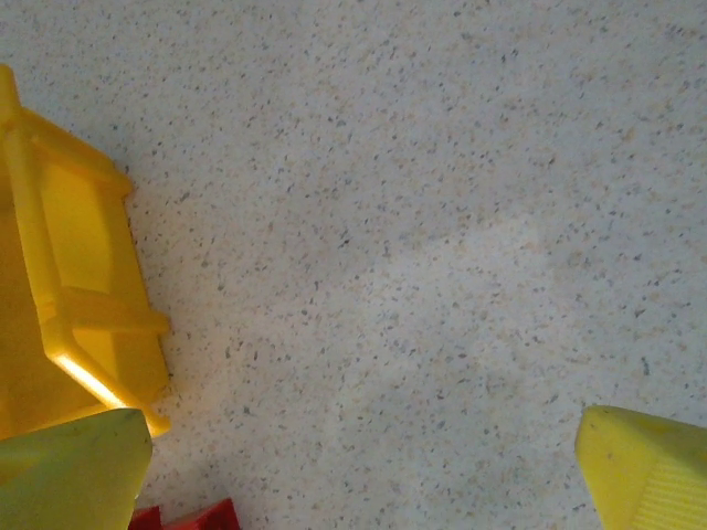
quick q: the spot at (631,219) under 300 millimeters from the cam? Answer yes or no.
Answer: Yes.
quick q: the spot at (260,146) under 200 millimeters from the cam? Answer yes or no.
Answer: No.
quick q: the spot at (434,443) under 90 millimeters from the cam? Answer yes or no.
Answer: No.
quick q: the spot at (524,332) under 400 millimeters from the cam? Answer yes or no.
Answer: Yes.
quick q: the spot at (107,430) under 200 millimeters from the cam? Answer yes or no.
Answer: Yes.
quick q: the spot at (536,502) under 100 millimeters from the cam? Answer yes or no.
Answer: No.
